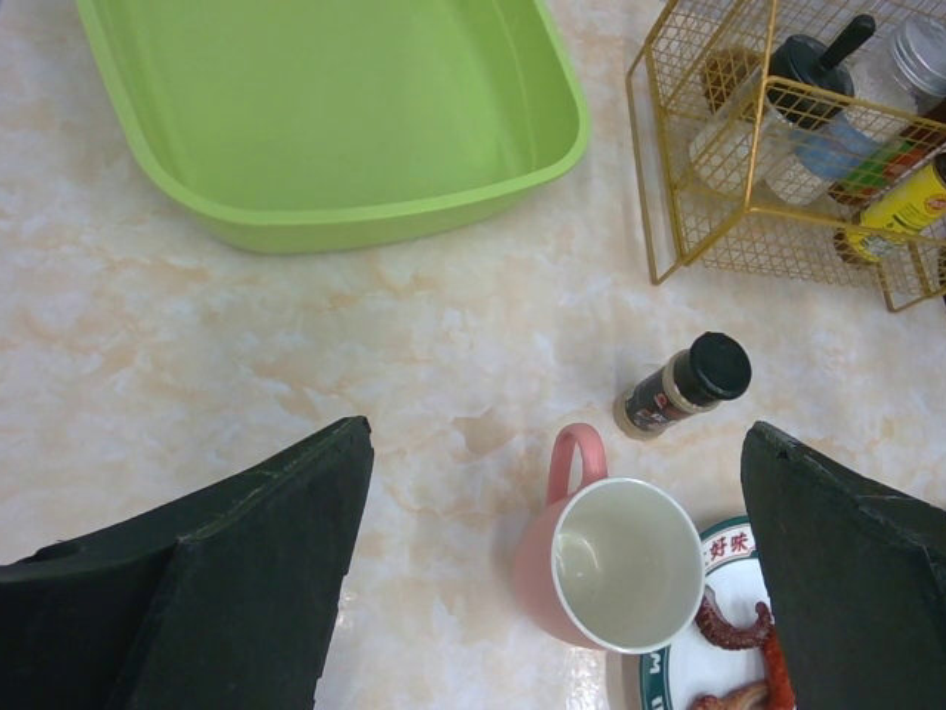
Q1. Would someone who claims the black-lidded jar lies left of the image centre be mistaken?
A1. yes

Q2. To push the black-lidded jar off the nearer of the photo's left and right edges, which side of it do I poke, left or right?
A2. left

